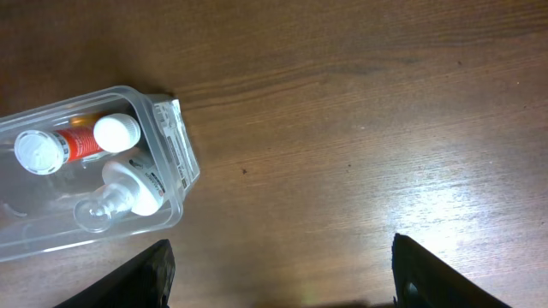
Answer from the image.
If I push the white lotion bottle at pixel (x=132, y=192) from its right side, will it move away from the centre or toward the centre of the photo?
away from the centre
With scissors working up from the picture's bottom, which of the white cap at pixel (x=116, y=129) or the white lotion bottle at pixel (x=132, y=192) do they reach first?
the white lotion bottle
